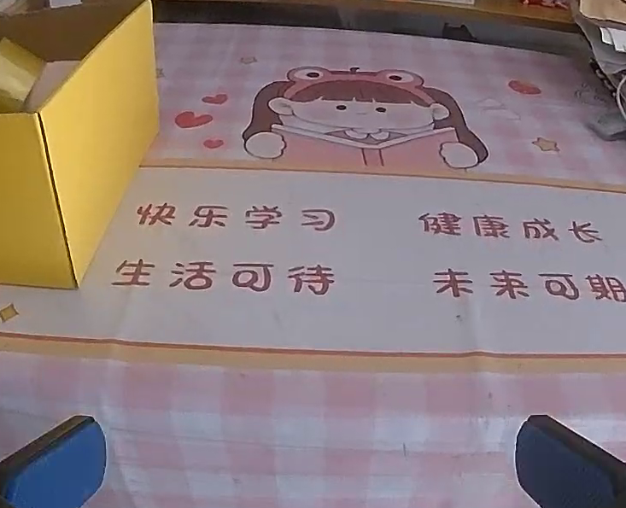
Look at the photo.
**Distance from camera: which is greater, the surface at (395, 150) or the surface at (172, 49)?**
The surface at (172, 49).

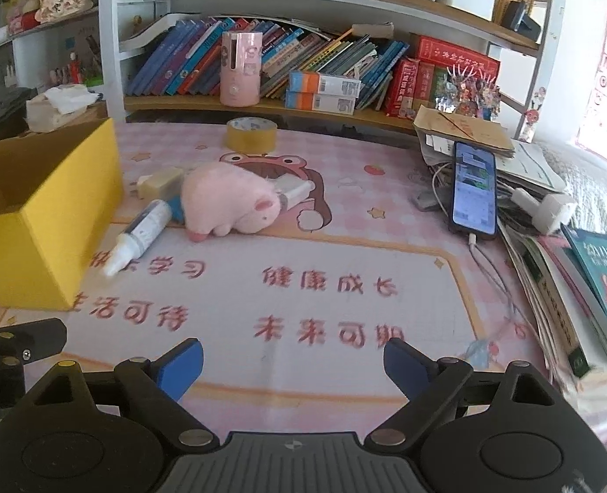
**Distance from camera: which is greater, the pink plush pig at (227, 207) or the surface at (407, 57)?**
The surface at (407, 57).

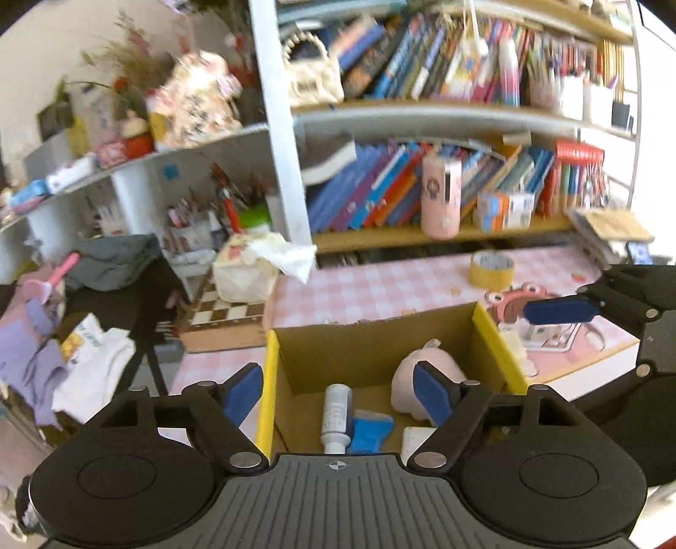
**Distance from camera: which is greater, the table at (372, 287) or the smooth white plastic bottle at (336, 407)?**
The table.

